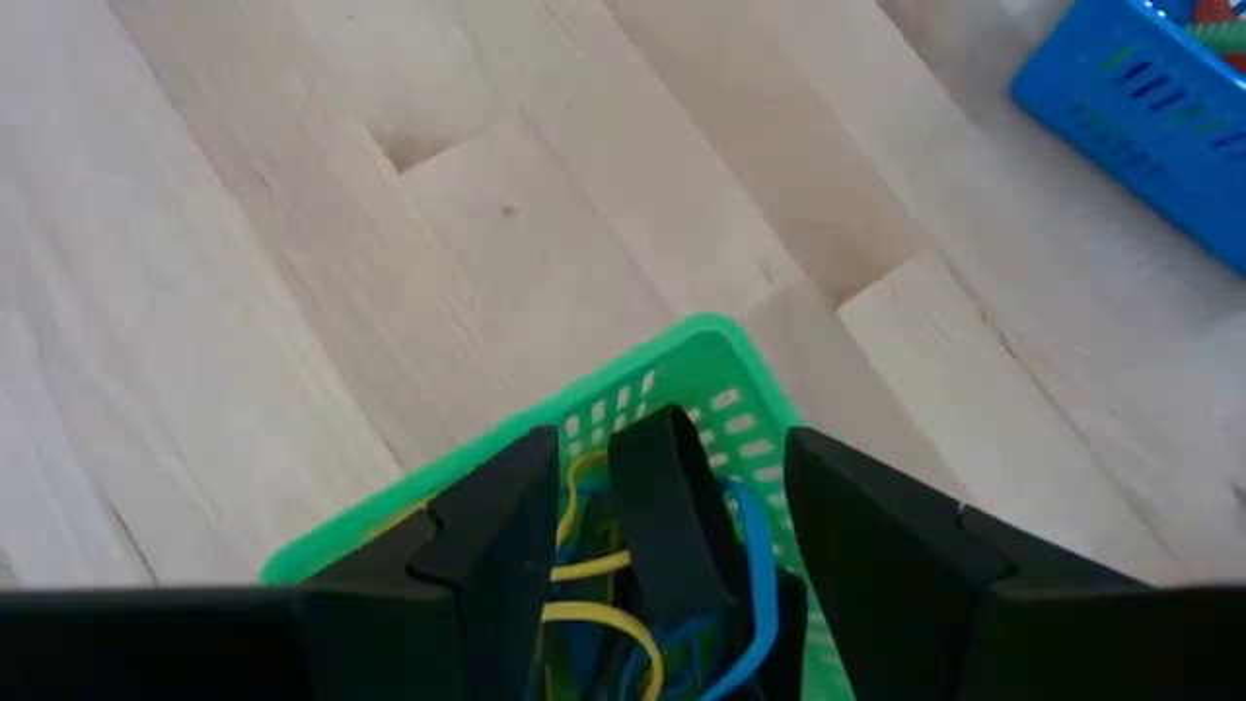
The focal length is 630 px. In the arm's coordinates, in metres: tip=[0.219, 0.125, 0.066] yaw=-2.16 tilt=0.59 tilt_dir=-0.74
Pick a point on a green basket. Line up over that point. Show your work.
Green basket: at (697, 368)
Spot straight below the gripper: (645, 464)
Gap right in the image ≈ 0.012 m
Gap up in the image ≈ 0.023 m
Image right, in the arm's axes = (cos(yaw), sin(yaw)) = (cos(-2.16), sin(-2.16)) = (-0.556, -0.831)
Image up, in the arm's axes = (-sin(yaw), cos(yaw)) = (0.831, -0.556)
Move = gap right × image right + gap up × image up = 0.012 × (-0.556, -0.831) + 0.023 × (0.831, -0.556) = (0.012, -0.023) m
Goal = tip + move = (0.219, 0.125) + (0.012, -0.023) = (0.231, 0.102) m
Distance to move = √(0.012² + (-0.023)²) = 0.026 m
Lined up to begin with (within 0.02 m)? 0.026 ≥ 0.02, so no
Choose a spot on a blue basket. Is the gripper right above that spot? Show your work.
Blue basket: at (1126, 88)
Spot straight below the gripper: (645, 464)
Gap right in the image ≈ 0.161 m
Gap up in the image ≈ 0.123 m
Image right, in the arm's axes = (cos(yaw), sin(yaw)) = (cos(-2.16), sin(-2.16)) = (-0.556, -0.831)
Image up, in the arm's axes = (-sin(yaw), cos(yaw)) = (0.831, -0.556)
Move = gap right × image right + gap up × image up = 0.161 × (-0.556, -0.831) + 0.123 × (0.831, -0.556) = (0.013, -0.202) m
Goal = tip + move = (0.219, 0.125) + (0.013, -0.202) = (0.232, -0.077) m
Distance to move = √(0.013² + (-0.202)²) = 0.202 m
Lined up (within 0.02 m)? 0.202 ≥ 0.02, so no
